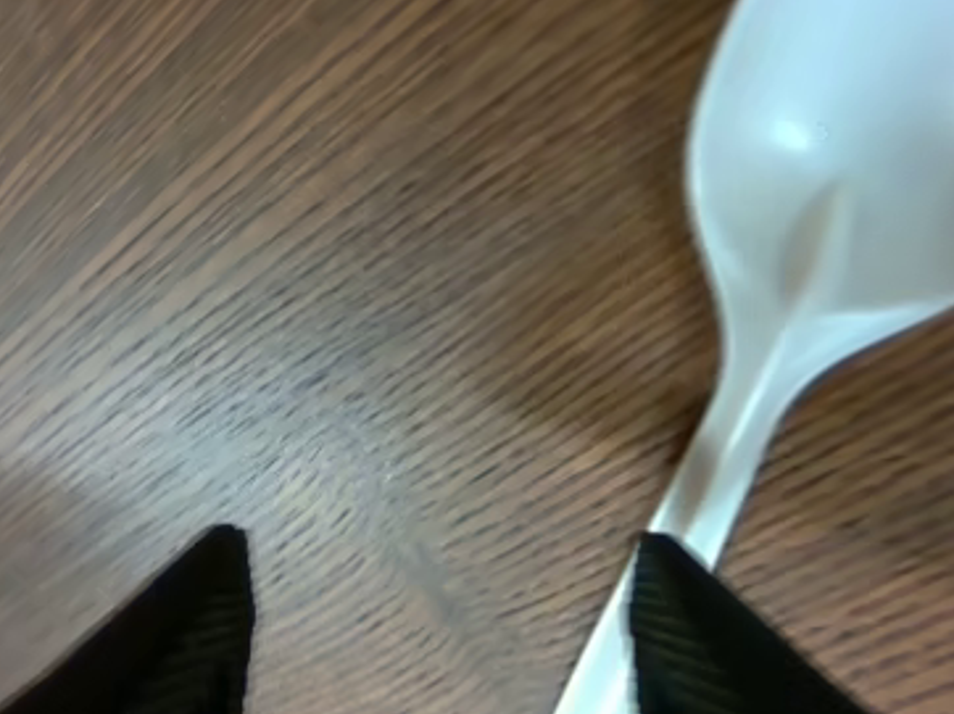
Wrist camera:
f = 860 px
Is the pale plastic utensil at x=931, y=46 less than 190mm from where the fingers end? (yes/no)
Yes

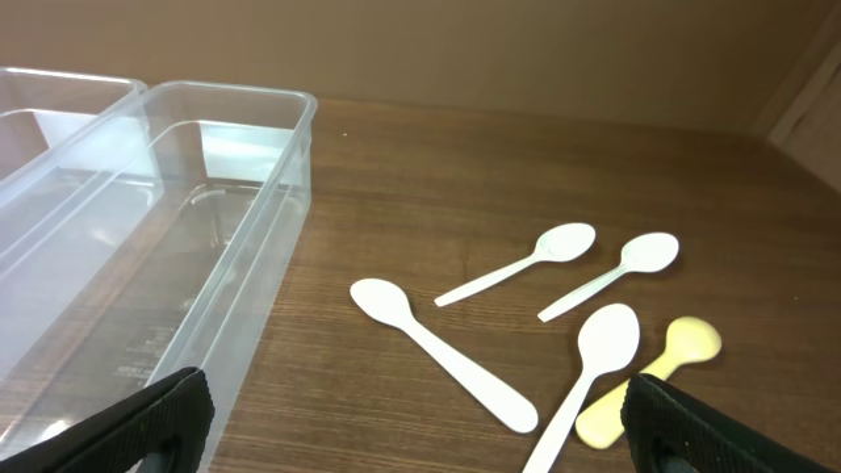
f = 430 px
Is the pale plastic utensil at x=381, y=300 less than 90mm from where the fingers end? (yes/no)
No

